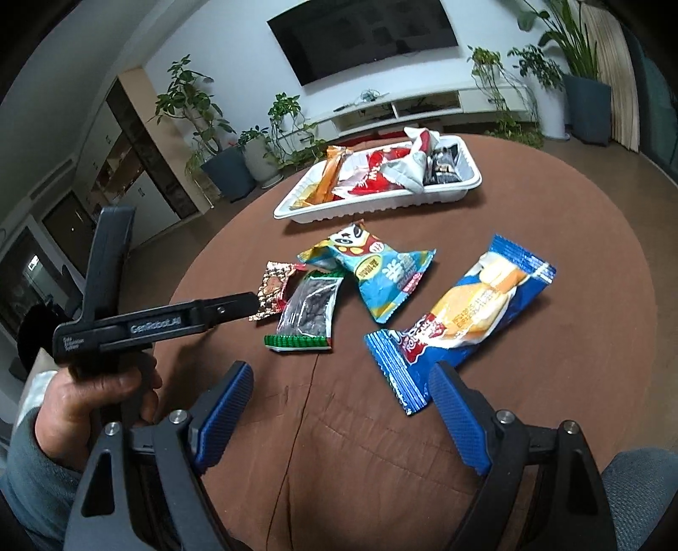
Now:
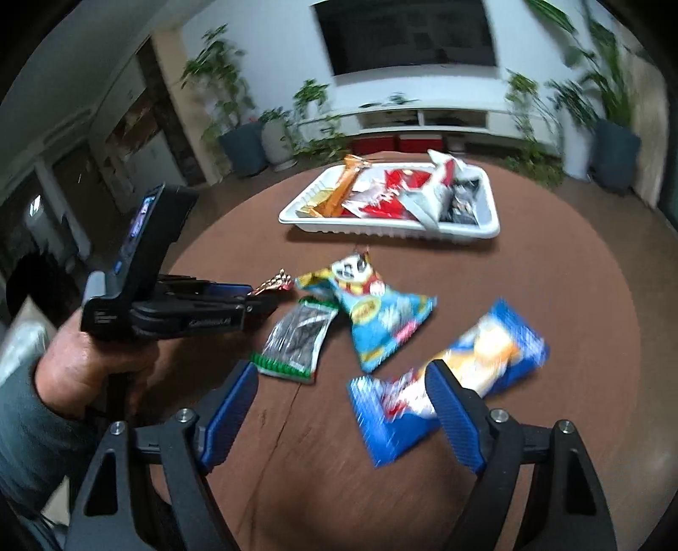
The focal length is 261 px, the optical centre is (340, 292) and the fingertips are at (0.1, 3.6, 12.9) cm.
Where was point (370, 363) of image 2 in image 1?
[383, 316]
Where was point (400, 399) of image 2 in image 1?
[419, 339]
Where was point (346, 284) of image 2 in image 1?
[346, 248]
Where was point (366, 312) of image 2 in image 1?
[369, 269]
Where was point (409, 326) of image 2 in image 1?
[414, 278]
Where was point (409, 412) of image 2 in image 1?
[431, 345]
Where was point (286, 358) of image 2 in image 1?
[300, 331]
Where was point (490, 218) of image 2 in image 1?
[472, 173]
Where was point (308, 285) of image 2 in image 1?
[310, 259]
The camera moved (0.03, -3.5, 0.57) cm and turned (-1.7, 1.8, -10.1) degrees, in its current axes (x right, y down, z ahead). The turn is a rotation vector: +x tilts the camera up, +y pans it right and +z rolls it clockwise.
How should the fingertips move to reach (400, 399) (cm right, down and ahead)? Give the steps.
Same point in image 1: (419, 339)
Lens distortion: too large to triangulate
Depth by eye ≈ 14.5 cm
Right of the camera ≈ 3.6 cm
Down from the camera ≈ 6.4 cm
Offset = (right, down, depth) - fingertips = (3.6, 6.4, 14.5) - (0.1, 3.6, 12.9) = (3.5, 2.8, 1.6) cm
If I closed now, would that point be between the fingertips? no
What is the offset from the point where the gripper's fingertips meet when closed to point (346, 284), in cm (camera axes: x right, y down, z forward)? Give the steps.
Same point in image 1: (346, 248)
Lens distortion: small
Corrected for the turn = (346, 248) rotated by (1.7, -1.8, 10.1) degrees = (346, 241)
Shift in y = 241 - 284 = -43 px
Pixels from centre = 241 - 292 = -51 px
Depth = (focal length * move down - pixels from centre * move ahead) / shift = (261 * (-3.5) - (-51) * 0.57) / (-43) = (-913.5 - (-29.07)) / (-43) = -884.43 / (-43) = 20.6 cm
Right of the camera = (x - centre x) * depth / focal length = (346 - 340) * 20.6 / 261 = 0.5 cm
Down from the camera = (y - centre y) * depth / focal length = (284 - 292) * 20.6 / 261 = -0.6 cm
Offset = (right, down, depth) - fingertips = (0.5, -0.6, 20.6) - (0.1, 3.6, 12.9) = (0.4, -4.2, 7.7) cm
If I closed now, would that point be between the fingertips? no
